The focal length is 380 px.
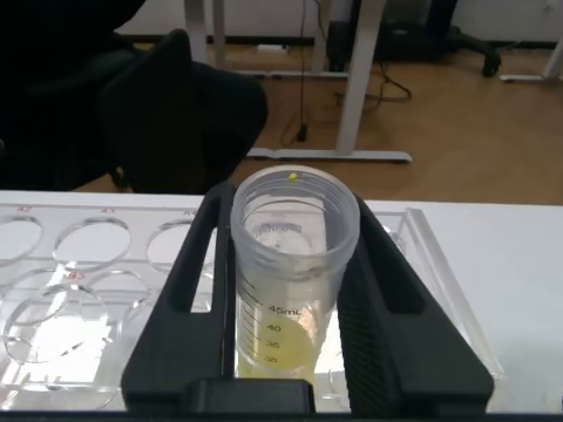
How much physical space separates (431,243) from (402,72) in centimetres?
256.4

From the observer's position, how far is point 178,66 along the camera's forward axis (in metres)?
0.730

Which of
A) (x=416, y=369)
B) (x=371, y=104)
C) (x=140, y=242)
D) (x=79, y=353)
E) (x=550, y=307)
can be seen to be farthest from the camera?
(x=371, y=104)

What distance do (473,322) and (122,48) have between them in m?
0.757

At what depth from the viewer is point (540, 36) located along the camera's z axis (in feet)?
9.606

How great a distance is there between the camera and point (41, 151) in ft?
2.129

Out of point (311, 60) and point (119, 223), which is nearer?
point (119, 223)

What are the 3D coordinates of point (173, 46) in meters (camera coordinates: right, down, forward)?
(-0.205, -0.310, 0.705)

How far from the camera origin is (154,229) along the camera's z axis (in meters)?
0.154

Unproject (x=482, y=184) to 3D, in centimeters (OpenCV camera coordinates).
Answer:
(79.2, -10.4, 156.5)

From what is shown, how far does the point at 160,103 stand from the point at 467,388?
741mm

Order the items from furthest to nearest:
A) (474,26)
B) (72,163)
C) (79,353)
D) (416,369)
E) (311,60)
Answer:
(474,26) → (311,60) → (72,163) → (79,353) → (416,369)

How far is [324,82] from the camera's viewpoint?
2310mm

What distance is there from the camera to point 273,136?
1.797 m

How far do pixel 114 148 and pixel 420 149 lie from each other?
4.683 ft

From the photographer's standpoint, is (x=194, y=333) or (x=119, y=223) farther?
(x=119, y=223)

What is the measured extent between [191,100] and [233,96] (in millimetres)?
122

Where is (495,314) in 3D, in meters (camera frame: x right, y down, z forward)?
(0.116, 0.057, 0.215)

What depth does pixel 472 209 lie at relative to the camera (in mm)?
287

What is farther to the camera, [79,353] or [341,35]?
[341,35]

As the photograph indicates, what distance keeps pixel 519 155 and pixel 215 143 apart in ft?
4.835

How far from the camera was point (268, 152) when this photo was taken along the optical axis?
1633 mm

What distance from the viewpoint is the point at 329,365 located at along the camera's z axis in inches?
7.11
